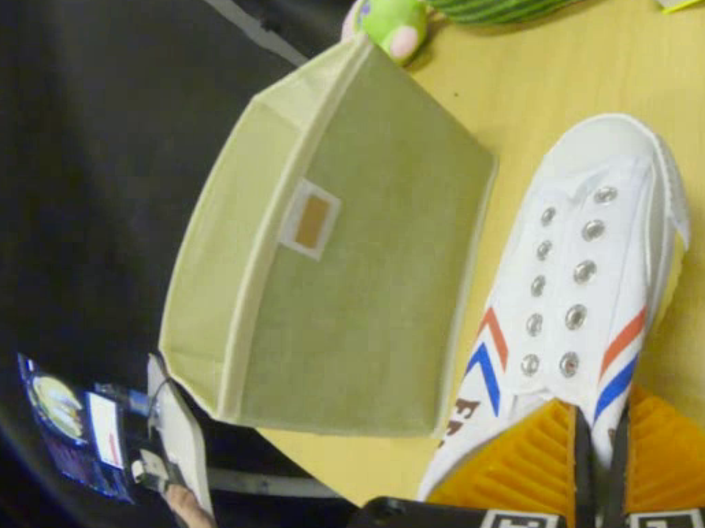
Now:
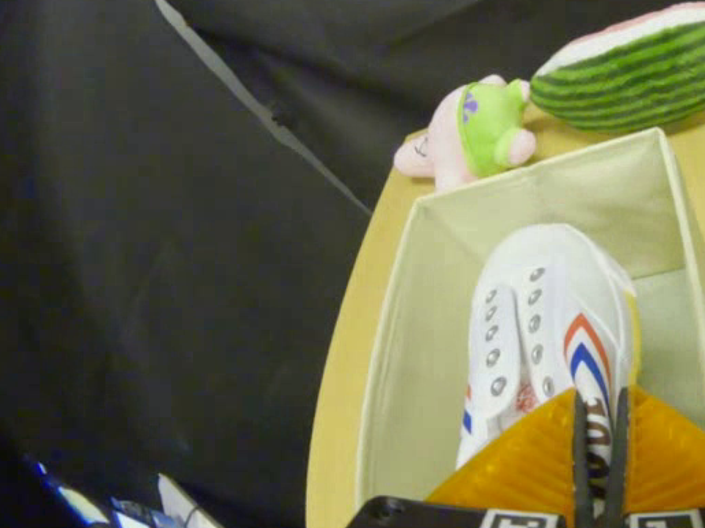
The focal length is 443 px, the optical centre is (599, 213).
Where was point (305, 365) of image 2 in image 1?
hidden
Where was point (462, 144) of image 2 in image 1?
[360, 41]
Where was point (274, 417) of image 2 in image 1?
hidden
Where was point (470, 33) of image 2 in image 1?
out of view
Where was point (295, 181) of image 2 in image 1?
hidden
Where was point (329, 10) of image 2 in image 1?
out of view
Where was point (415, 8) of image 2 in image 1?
out of view
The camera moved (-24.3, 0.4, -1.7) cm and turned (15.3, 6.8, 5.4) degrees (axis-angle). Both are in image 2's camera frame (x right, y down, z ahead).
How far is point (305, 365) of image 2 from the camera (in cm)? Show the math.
Match in image 1: hidden, so can't triangulate
Estimated depth ≈ 77.4 cm
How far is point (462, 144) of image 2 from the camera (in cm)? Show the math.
Match in image 1: (360, 41)
Lens distortion: too large to triangulate
Estimated depth ≈ 52.5 cm
